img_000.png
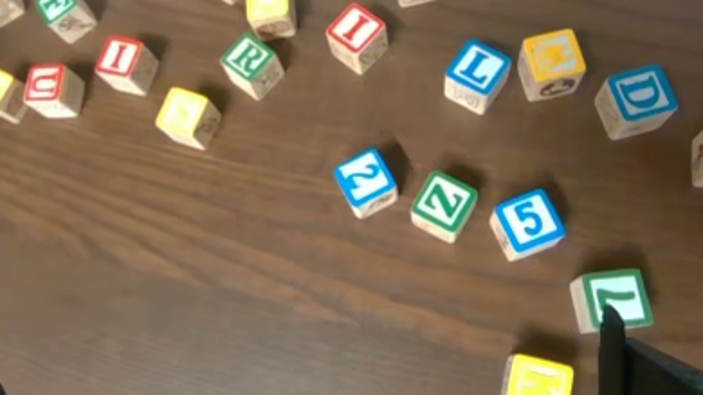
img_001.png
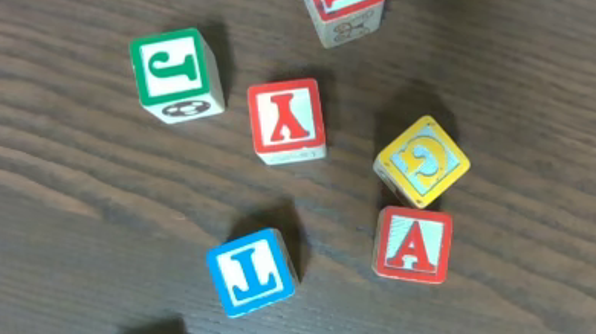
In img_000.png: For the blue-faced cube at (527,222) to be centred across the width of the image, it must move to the left.
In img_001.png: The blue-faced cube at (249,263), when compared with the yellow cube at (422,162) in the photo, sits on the left.
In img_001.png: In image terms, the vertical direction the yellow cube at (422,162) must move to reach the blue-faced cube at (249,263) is down.
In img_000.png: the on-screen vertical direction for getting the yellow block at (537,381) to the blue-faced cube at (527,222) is up
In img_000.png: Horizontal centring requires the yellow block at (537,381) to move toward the left.
